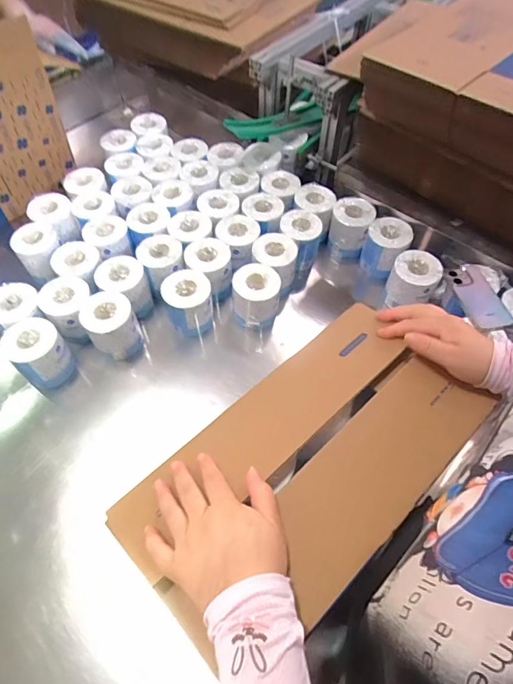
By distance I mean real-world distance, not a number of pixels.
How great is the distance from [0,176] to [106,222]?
311mm

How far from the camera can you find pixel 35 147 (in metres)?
1.04

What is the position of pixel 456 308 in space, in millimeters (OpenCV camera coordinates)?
(460, -77, 963)

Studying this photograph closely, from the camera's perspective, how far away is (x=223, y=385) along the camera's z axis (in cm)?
85.8

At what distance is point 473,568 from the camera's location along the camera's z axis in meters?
0.23

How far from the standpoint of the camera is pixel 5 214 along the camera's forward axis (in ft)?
3.61

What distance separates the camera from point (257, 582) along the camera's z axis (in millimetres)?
330

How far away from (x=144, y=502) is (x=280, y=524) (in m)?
0.14

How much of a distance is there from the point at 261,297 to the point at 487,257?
1.789 feet

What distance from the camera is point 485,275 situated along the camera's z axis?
95.5cm

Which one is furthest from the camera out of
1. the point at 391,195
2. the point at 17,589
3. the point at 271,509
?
the point at 391,195

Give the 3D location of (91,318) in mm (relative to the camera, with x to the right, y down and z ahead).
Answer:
(-323, -46, 821)

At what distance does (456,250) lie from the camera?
39.93 inches

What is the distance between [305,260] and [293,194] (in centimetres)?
18.3

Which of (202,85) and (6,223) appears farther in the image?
(202,85)

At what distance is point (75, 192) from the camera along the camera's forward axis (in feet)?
3.50

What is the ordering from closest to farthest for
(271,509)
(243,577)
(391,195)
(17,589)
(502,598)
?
(502,598) < (243,577) < (271,509) < (17,589) < (391,195)

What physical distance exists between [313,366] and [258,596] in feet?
0.82

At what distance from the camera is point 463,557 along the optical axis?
244 millimetres

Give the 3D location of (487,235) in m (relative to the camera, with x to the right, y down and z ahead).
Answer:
(0.526, -0.242, 0.958)

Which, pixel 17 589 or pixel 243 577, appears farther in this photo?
pixel 17 589

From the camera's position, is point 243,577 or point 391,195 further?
point 391,195

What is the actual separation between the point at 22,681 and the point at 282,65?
129.6 centimetres
